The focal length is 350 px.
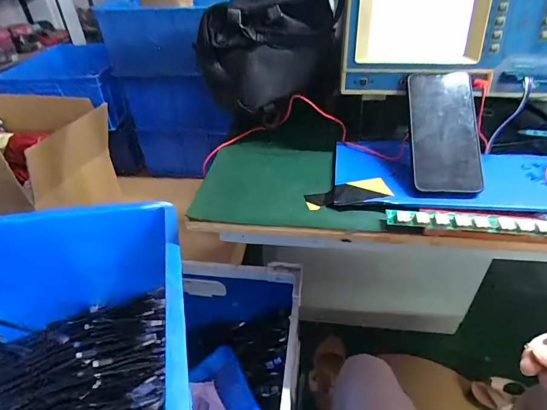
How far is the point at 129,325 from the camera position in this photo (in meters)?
0.524

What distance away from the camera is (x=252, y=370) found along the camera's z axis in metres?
0.645

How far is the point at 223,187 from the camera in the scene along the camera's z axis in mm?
446

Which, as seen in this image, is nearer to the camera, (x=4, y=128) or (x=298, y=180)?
(x=298, y=180)

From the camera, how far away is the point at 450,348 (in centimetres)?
96.8

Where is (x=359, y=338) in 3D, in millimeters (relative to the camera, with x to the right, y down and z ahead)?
(245, 379, 1005)

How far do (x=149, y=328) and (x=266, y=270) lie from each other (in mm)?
233

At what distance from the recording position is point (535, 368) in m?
0.298

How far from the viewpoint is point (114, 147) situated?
151.3 centimetres

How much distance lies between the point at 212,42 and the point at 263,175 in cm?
22.0

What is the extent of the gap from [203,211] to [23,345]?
13.68 inches

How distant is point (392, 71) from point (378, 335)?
0.782 m

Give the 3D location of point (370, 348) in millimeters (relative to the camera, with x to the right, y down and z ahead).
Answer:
(271, 404, 994)

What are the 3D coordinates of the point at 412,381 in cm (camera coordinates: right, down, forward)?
(37.0, 47.0, 93.9)

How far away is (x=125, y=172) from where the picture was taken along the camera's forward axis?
5.309ft

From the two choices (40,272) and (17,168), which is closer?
(40,272)

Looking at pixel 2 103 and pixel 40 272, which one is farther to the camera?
pixel 2 103

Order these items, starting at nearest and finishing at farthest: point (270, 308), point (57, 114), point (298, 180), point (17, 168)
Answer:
1. point (298, 180)
2. point (270, 308)
3. point (17, 168)
4. point (57, 114)

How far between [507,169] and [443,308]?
613mm

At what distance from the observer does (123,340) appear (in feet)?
1.678

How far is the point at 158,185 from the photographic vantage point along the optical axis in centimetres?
159.1

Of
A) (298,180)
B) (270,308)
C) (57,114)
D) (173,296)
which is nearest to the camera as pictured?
(173,296)

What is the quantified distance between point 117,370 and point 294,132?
428 mm
